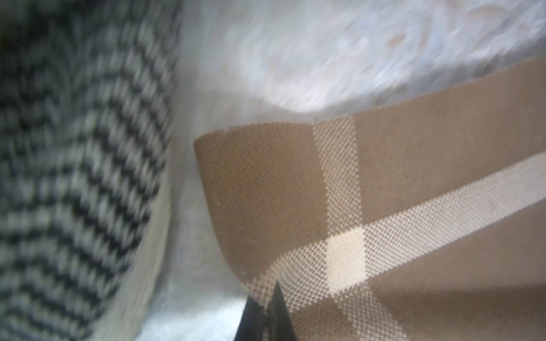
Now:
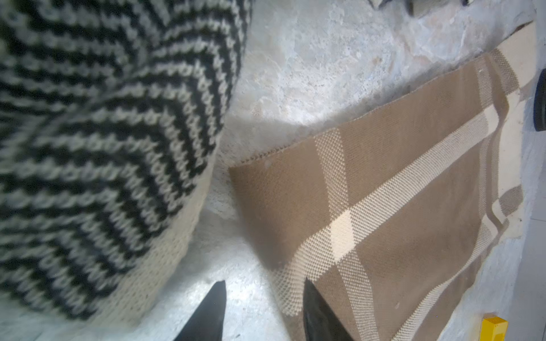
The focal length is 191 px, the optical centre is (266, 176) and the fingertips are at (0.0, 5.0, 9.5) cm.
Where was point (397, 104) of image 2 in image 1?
[458, 91]
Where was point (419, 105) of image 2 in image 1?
[500, 96]
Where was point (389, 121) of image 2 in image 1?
[441, 115]
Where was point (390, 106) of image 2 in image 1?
[445, 93]
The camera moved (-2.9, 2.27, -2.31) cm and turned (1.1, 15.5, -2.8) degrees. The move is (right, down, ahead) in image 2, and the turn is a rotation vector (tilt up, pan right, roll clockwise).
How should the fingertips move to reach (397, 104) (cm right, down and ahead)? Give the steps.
Match in image 1: (458, 91)
Lens distortion: small
Without the rotation = (458, 91) rotated by (-1.1, -15.5, 2.8) degrees = (377, 117)
Disparity in x = 377 - 397 = -20 px
Pixels from centre = 377 - 266 = 111 px
Depth = (focal length * move right - pixels from centre * move ahead) / disparity = (191 * (-2.9) - 111 * (-2.31)) / (-20) = (-553.9 - (-256.41)) / (-20) = -297.49 / (-20) = 14.9 cm
Right of the camera: about 10.2 cm
Down from the camera: about -5.3 cm
From the fingertips = (right, down, depth) - fingertips = (10.2, -5.3, 14.9) - (0.0, 5.0, 9.5) = (10.2, -10.3, 5.4) cm
Would the fingertips close on that exact spot? no
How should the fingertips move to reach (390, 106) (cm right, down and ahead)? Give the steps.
Match in image 1: (445, 93)
Lens distortion: small
Without the rotation = (445, 93) rotated by (-1.1, -15.5, 2.8) degrees = (368, 118)
Disparity in x = 368 - 390 = -22 px
Pixels from centre = 368 - 266 = 102 px
Depth = (focal length * move right - pixels from centre * move ahead) / disparity = (191 * (-2.9) - 102 * (-2.31)) / (-22) = (-553.9 - (-235.62)) / (-22) = -318.28 / (-22) = 14.5 cm
Right of the camera: about 9.4 cm
Down from the camera: about -5.0 cm
From the fingertips = (right, down, depth) - fingertips = (9.4, -5.0, 14.5) - (0.0, 5.0, 9.5) = (9.4, -10.0, 5.0) cm
Would the fingertips close on that exact spot? no
